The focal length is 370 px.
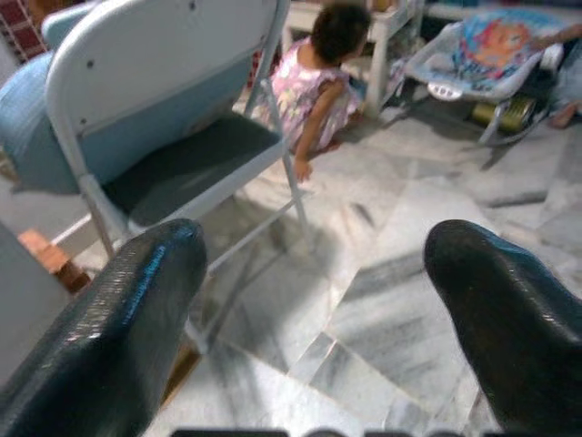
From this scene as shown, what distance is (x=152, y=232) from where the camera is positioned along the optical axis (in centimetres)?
8.5

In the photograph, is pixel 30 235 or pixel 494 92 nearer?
pixel 30 235

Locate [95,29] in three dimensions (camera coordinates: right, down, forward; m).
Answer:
(-0.211, -0.200, 0.394)

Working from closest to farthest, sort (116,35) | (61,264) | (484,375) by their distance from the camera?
(484,375) → (116,35) → (61,264)

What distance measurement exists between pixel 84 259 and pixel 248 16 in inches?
33.99

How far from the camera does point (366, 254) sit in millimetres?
1056

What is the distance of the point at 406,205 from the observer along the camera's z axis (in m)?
1.178

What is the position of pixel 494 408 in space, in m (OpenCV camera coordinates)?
(0.042, 0.040, 0.078)

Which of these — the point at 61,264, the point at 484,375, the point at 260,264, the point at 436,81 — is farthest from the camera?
the point at 436,81

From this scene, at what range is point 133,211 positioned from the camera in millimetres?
653

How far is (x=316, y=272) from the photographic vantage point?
3.357 feet

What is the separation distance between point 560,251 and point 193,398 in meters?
1.024

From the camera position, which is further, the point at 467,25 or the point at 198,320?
the point at 467,25

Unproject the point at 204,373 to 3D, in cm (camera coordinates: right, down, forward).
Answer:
(-20.5, 35.8, 85.3)

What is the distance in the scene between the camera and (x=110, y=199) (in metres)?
0.673

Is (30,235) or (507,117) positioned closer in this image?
(30,235)

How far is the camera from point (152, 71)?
50.9 centimetres

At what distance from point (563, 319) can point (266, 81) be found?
799mm

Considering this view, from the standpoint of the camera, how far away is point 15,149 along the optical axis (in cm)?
47.6

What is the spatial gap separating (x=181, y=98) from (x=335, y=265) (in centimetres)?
60.7

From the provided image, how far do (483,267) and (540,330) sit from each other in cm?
1.8

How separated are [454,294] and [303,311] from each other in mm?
885

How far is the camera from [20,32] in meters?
0.798
